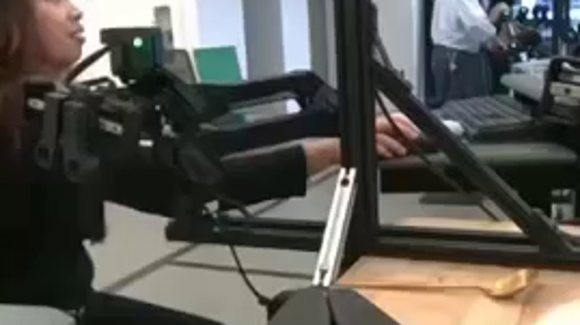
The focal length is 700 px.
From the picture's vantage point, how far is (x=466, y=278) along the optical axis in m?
0.744

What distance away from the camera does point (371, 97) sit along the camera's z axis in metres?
0.811

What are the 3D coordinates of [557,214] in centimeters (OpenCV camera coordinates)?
(41.3, 8.1, 109.5)

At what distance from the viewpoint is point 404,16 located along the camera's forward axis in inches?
216.70

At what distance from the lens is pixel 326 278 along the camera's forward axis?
751mm

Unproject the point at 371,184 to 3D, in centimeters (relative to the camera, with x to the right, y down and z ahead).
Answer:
(9.6, 2.7, 83.8)

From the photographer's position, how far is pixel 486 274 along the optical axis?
748mm

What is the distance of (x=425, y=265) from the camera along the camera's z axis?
0.790 m

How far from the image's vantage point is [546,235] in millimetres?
771

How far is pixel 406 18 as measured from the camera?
5504mm

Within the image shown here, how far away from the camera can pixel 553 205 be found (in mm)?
1088

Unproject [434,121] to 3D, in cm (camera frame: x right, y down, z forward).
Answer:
(16.0, -4.5, 79.1)
